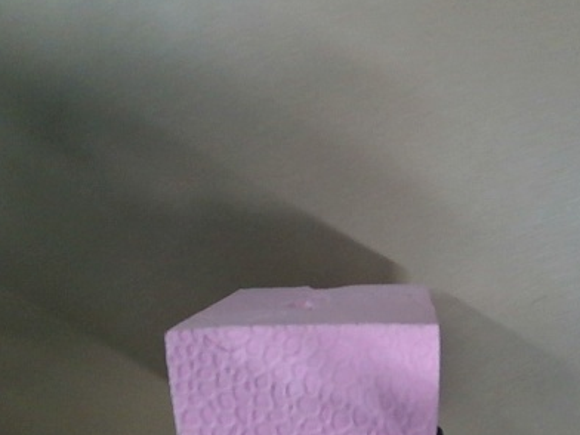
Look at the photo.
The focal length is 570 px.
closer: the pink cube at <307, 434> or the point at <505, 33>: the pink cube at <307, 434>
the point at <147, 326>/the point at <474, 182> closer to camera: the point at <474, 182>
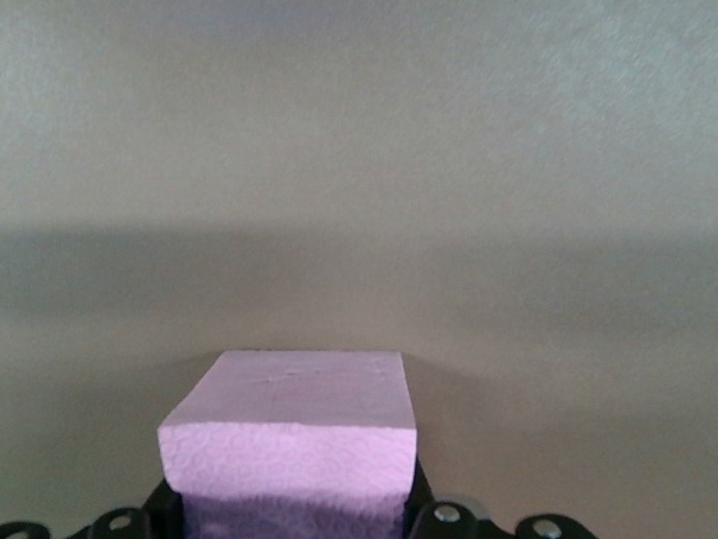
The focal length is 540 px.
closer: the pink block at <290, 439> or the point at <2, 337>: the pink block at <290, 439>
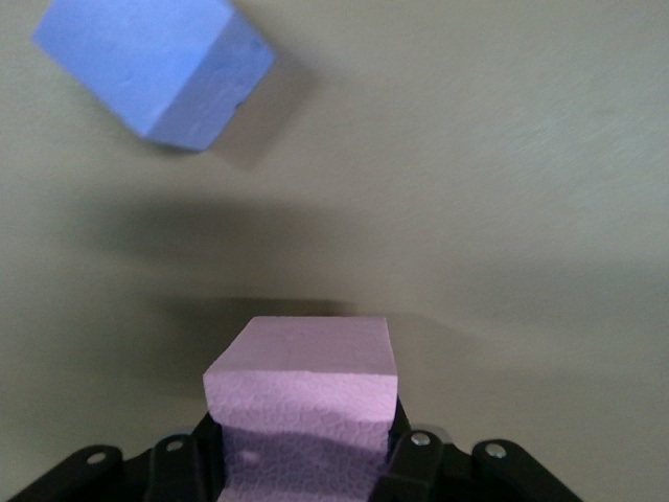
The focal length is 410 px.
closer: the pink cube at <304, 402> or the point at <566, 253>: the pink cube at <304, 402>
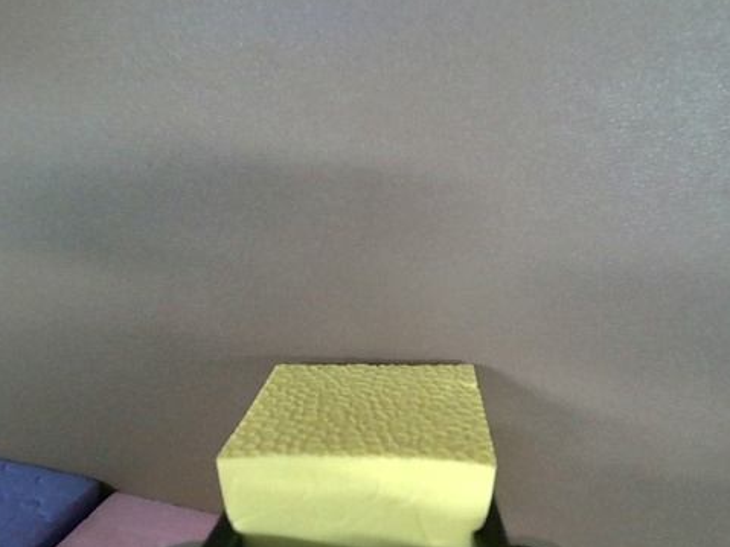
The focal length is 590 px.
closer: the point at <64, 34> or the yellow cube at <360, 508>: the yellow cube at <360, 508>
